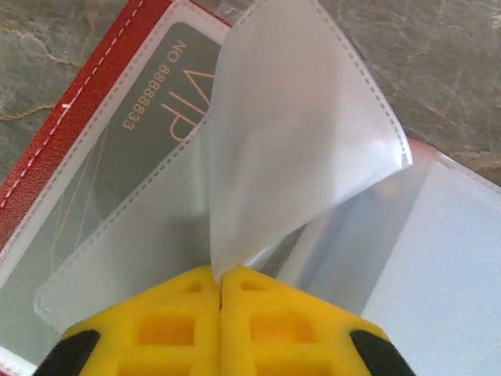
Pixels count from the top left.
distance from fingertips to the red card holder located at <44, 169>	0.053 m.
